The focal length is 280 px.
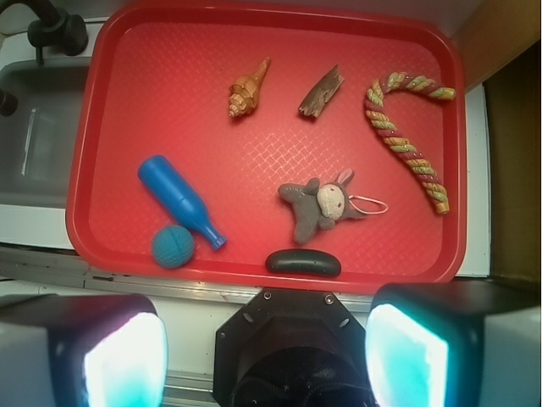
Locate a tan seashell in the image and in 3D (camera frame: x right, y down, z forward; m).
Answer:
[247, 89], at (-0.010, -0.119, 0.278)

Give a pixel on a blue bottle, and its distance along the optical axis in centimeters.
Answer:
(180, 199), 26.7 centimeters

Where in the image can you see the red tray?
(93,143)

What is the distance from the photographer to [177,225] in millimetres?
290

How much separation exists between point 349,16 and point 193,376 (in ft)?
1.355

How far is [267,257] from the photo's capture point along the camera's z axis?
0.276 m

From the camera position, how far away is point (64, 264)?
0.971 ft

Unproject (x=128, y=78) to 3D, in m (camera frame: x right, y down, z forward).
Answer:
(-0.148, -0.148, 0.311)

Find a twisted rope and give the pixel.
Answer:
(406, 143)

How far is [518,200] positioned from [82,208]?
0.456m

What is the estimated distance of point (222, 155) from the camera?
0.296 meters

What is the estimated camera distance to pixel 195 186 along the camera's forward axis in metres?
0.295

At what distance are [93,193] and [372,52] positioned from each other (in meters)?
0.345

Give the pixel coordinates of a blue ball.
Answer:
(173, 247)

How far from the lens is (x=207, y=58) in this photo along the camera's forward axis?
308mm

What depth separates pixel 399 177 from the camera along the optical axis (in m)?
0.285

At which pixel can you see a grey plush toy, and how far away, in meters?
[319, 203], 0.256 meters

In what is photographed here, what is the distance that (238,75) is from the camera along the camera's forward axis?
304 millimetres

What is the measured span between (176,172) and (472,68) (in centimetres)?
32.6

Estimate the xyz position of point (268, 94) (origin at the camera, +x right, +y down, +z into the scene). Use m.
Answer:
(0.012, -0.122, 0.300)
